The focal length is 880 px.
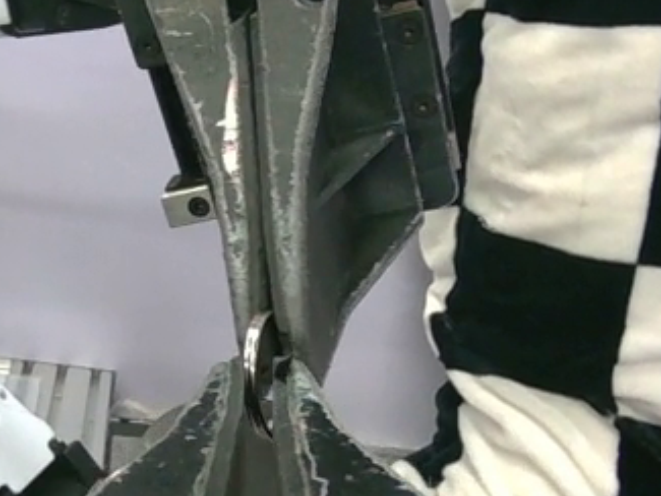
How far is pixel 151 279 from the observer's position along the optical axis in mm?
740

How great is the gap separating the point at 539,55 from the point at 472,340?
22.1 centimetres

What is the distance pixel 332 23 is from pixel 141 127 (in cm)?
52.7

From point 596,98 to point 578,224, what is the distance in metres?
0.082

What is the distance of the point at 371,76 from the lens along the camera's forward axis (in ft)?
0.670

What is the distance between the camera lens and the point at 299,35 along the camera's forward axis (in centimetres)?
17.5

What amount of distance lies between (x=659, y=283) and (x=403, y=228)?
1.318 ft

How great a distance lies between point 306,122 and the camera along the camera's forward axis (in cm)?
17.0

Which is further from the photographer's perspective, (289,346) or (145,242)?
(145,242)

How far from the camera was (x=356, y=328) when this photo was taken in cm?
77.8

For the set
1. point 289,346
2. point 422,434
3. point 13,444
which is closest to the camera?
point 289,346

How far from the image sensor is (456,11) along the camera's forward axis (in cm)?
60.0

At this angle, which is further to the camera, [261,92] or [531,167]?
[531,167]

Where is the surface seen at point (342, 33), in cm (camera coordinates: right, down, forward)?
(0.2, -4.8, 20.0)

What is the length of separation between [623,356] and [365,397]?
27.5 centimetres

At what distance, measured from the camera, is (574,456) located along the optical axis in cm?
62.7

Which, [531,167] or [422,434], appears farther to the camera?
[422,434]

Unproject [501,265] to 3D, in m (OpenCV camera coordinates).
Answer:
(0.117, 0.012, 0.619)

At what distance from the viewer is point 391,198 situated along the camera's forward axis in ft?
0.699

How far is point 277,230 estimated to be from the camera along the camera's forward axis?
16.2cm

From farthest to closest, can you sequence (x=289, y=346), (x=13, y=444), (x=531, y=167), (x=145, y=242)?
1. (x=145, y=242)
2. (x=531, y=167)
3. (x=13, y=444)
4. (x=289, y=346)

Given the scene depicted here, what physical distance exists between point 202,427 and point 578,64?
46.4cm

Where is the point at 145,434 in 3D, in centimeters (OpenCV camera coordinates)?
(-15.6, 15.6, 72.1)
